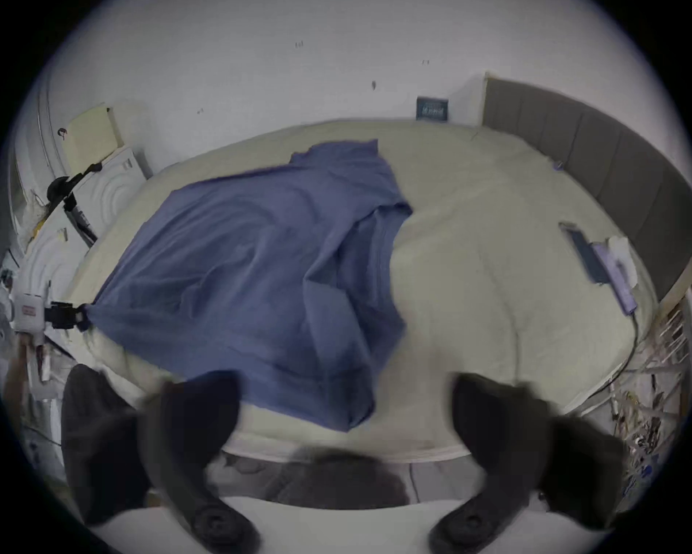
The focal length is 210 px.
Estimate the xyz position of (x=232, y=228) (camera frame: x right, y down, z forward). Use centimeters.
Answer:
(-17.9, -7.6, 29.2)

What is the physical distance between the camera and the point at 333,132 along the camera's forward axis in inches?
23.98

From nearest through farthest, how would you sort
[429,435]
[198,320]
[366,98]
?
[429,435], [198,320], [366,98]

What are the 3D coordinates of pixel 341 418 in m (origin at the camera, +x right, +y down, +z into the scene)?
(-0.003, 0.108, 0.135)

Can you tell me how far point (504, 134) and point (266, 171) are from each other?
0.930 m

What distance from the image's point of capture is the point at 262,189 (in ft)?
1.172

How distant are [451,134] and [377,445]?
80.6 centimetres

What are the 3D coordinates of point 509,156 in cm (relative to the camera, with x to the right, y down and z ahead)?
(45.6, -33.6, 39.4)

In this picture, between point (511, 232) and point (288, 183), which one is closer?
point (511, 232)

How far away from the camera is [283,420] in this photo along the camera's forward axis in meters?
0.145

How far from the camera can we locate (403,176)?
344 mm

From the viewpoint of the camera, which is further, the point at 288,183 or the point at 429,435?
the point at 288,183

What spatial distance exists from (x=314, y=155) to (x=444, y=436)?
525 millimetres

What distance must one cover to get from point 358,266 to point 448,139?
573 mm

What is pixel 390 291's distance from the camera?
20.5 cm

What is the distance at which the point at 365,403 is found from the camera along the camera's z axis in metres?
0.140

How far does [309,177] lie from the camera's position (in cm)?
35.9

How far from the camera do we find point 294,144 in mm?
550

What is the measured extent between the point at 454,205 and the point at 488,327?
19.8cm

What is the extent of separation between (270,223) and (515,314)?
0.334 m

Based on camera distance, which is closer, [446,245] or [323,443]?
[323,443]

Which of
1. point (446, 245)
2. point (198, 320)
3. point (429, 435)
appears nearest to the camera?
point (429, 435)

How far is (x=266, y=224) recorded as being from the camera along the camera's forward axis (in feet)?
0.935
